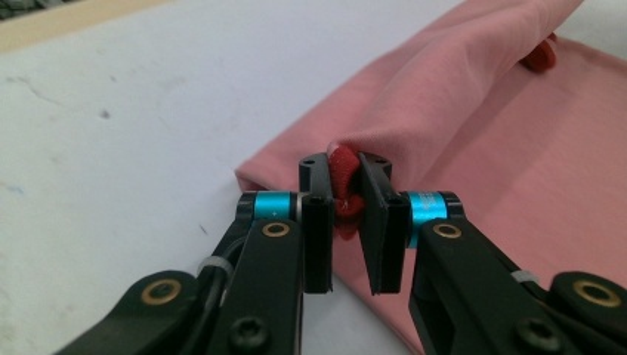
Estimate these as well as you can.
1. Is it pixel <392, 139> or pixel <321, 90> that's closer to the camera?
Pixel <392, 139>
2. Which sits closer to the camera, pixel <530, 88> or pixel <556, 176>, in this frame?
Pixel <556, 176>
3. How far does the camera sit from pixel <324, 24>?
27 centimeters
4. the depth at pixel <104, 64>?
22 centimeters
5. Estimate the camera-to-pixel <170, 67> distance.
22 centimeters
